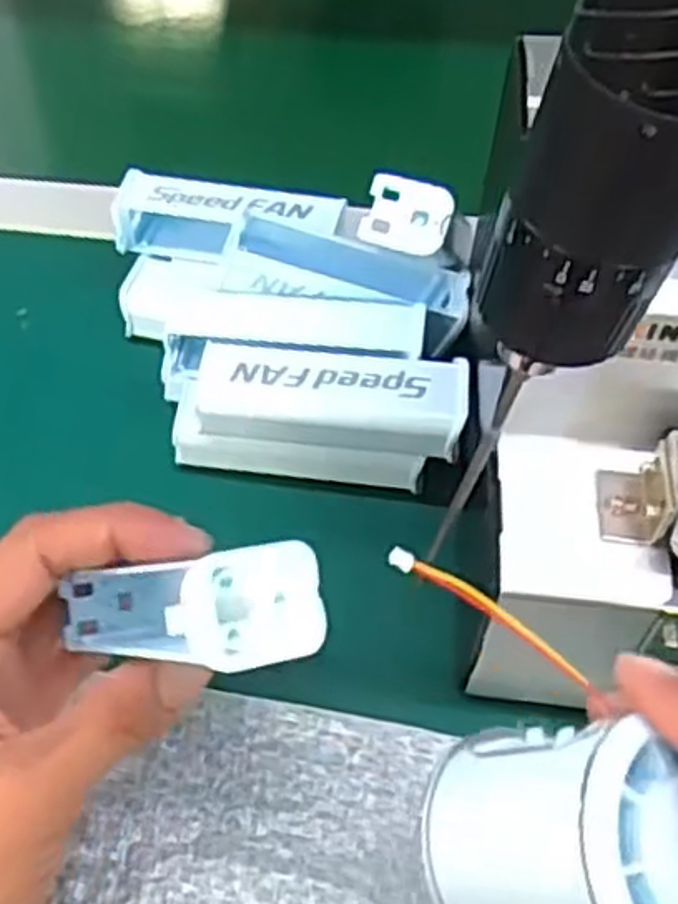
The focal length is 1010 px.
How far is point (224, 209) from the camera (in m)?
0.442
